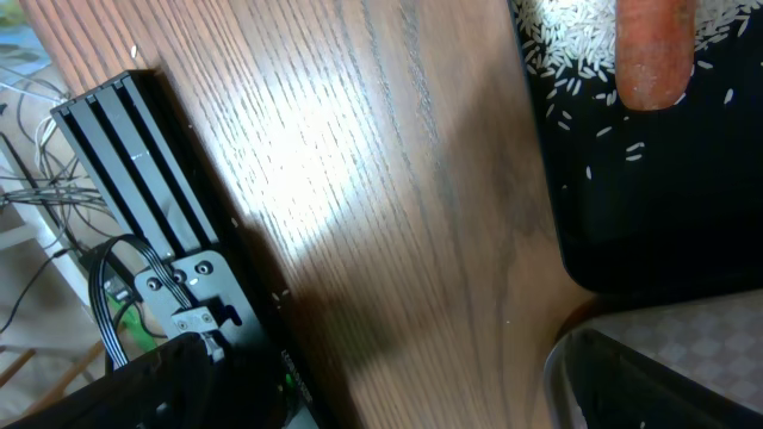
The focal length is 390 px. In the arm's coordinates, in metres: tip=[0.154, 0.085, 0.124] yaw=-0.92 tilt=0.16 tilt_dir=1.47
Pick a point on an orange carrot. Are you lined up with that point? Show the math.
Orange carrot: pixel (656, 22)
Spot straight below the gripper: (411, 193)
Offset right in the image ≈ 0.098 m
Offset up in the image ≈ 0.086 m
Image right, in the arm's axes = (cos(yaw), sin(yaw)) = (cos(-0.92), sin(-0.92)) = (0.606, -0.796)
Image up, in the arm's axes = (-sin(yaw), cos(yaw)) = (0.796, 0.606)
Move = offset right × image right + offset up × image up = 0.098 × (0.606, -0.796) + 0.086 × (0.796, 0.606) = (0.128, -0.026) m
New position = tip + move = (0.154, 0.085) + (0.128, -0.026) = (0.282, 0.059) m
Distance to move = √(0.128² + (-0.026)²) = 0.131 m
Lined up (within 0.02 m)? 0.131 ≥ 0.02, so no
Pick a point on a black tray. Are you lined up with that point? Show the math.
Black tray: pixel (661, 221)
Spot straight below the gripper: (411, 193)
Offset right in the image ≈ 0.135 m
Offset up in the image ≈ -0.008 m
Image right, in the arm's axes = (cos(yaw), sin(yaw)) = (cos(-0.92), sin(-0.92)) = (0.606, -0.796)
Image up, in the arm's axes = (-sin(yaw), cos(yaw)) = (0.796, 0.606)
Move = offset right × image right + offset up × image up = 0.135 × (0.606, -0.796) + (-0.008) × (0.796, 0.606) = (0.075, -0.112) m
New position = tip + move = (0.154, 0.085) + (0.075, -0.112) = (0.229, -0.027) m
Distance to move = √(0.075² + (-0.112)²) = 0.135 m
Lined up (within 0.02 m)? 0.135 ≥ 0.02, so no
